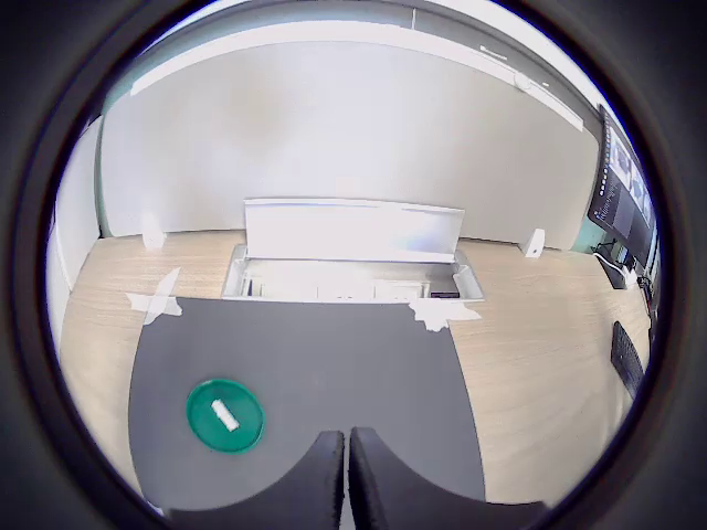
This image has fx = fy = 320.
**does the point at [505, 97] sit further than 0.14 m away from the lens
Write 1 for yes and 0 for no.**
1

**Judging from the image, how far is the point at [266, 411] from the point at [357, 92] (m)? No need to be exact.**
About 0.36 m.

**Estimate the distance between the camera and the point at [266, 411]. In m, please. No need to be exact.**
About 0.26 m.

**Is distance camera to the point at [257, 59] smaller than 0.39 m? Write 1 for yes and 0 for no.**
1

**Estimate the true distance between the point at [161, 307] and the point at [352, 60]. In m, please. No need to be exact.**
About 0.39 m.

